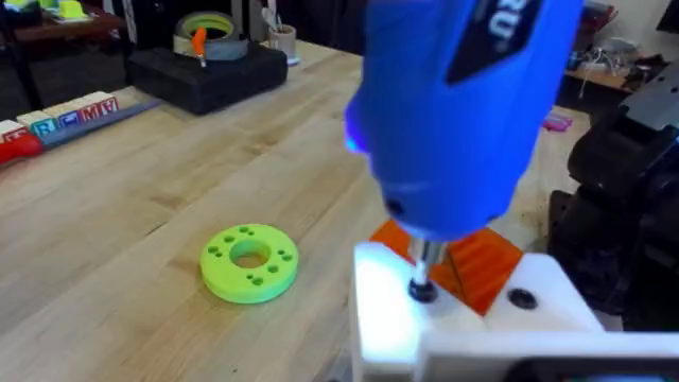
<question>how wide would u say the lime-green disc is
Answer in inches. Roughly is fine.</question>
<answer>3</answer>
